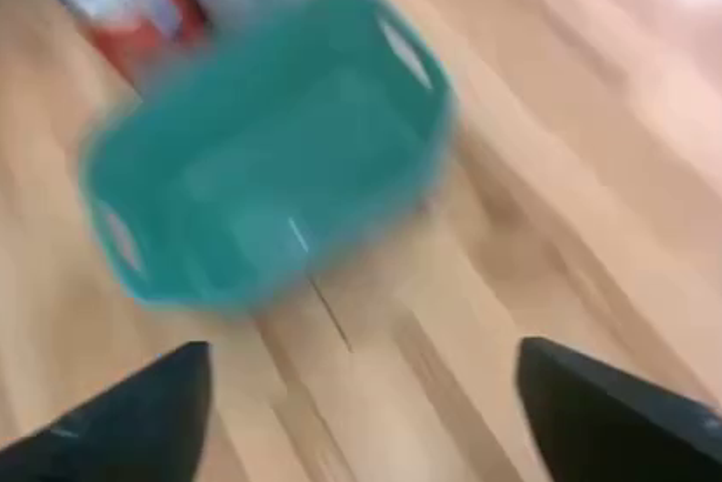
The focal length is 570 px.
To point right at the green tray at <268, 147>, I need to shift 0.050 m left and 0.005 m up.
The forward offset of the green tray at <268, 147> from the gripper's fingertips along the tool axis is 0.277 m.
